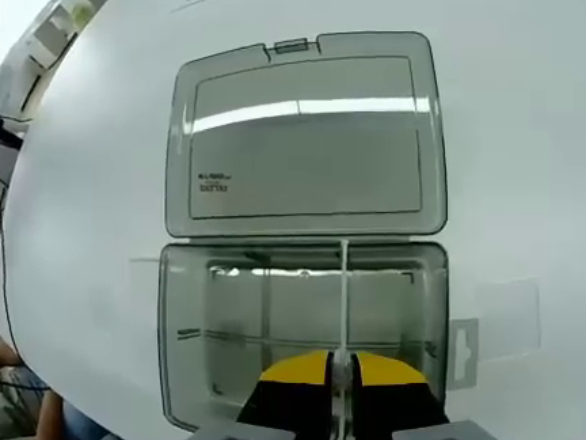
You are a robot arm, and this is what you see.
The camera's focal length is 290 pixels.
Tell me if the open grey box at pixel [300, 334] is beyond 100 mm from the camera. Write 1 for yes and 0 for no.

1

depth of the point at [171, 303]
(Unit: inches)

Estimated at 6.4 in.

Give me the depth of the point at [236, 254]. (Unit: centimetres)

18.5 cm from the camera.

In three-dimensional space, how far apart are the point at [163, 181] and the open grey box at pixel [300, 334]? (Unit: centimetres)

It's about 17.6 cm.

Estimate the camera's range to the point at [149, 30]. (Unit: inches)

Roughly 13.7 in from the viewpoint.

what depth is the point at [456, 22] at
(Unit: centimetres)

Its depth is about 20.9 cm.

